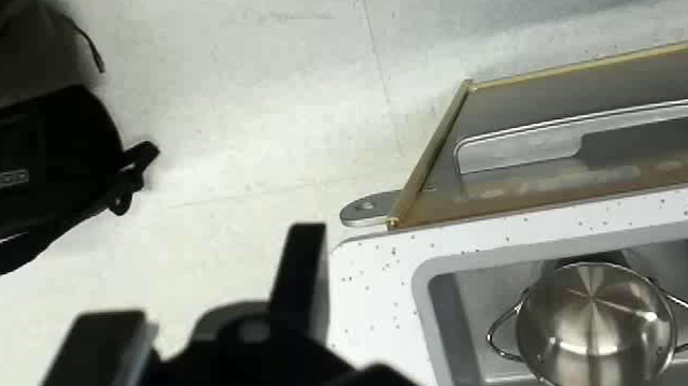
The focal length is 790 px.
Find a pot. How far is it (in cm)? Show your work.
Position in the image: (597, 331)
Endpoints: (528, 285), (660, 372)
Size in pixels = √((660 - 528)² + (372 - 285)²) = 158 px
Actual size ≈ 13.2 cm
Distance = focal length × actual size / size in pixels = 790 × 13.2 / 158 = 66.0 cm
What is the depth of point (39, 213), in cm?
129.5
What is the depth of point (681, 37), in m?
1.152
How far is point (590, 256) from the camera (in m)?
0.675
